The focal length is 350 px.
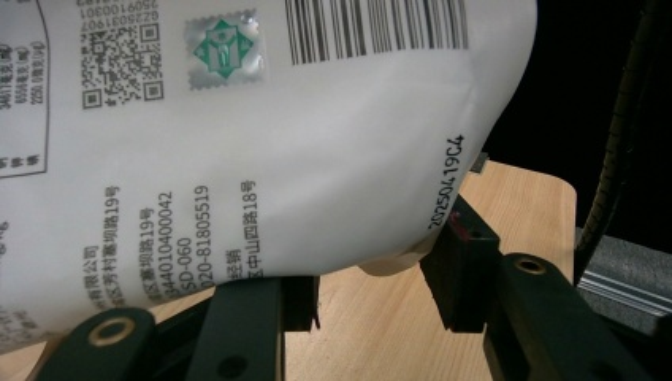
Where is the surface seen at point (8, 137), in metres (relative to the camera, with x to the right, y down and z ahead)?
(-0.051, -0.008, 0.053)

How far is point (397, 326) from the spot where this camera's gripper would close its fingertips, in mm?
117

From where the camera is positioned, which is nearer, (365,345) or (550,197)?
(365,345)

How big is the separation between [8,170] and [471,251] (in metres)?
0.081

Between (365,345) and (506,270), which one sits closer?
(506,270)

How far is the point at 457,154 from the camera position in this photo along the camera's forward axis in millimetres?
63

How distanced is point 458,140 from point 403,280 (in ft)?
0.603

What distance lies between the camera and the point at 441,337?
196mm

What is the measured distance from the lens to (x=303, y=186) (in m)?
0.056

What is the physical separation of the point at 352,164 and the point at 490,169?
333 mm

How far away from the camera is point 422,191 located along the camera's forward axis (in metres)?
0.062

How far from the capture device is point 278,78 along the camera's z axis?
58mm

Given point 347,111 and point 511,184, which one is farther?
point 511,184

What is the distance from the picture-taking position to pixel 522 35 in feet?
0.200

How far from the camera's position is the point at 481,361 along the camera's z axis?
18.4cm

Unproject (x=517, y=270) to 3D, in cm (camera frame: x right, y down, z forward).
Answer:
(3.5, 1.5, 6.7)

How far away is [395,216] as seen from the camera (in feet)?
0.203

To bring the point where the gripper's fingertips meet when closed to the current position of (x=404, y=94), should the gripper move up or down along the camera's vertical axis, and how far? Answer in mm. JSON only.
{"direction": "up", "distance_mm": 24}

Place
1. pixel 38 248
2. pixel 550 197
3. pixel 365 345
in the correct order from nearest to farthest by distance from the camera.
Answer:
pixel 38 248
pixel 365 345
pixel 550 197

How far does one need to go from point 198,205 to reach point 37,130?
28 millimetres

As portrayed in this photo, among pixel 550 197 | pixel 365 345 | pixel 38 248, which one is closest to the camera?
pixel 38 248

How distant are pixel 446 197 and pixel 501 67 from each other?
0.025 m

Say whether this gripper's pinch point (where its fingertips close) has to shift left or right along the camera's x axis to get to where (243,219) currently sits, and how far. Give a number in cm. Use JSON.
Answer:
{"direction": "left", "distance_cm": 2.5}

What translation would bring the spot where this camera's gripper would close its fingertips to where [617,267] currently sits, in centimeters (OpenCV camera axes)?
(81.2, 21.6, 88.4)

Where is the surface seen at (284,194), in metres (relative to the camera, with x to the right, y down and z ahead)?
(-0.008, 0.001, 0.056)

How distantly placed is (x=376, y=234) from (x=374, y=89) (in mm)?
25

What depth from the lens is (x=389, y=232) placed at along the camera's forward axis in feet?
0.207
